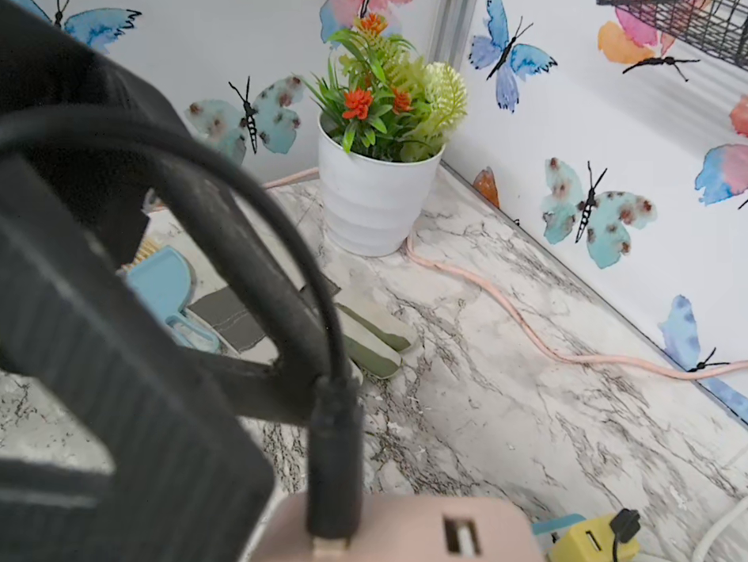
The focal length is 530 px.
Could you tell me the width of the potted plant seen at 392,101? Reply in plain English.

4.7in, roughly.

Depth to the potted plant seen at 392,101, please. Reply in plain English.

Maybe 18.7in.

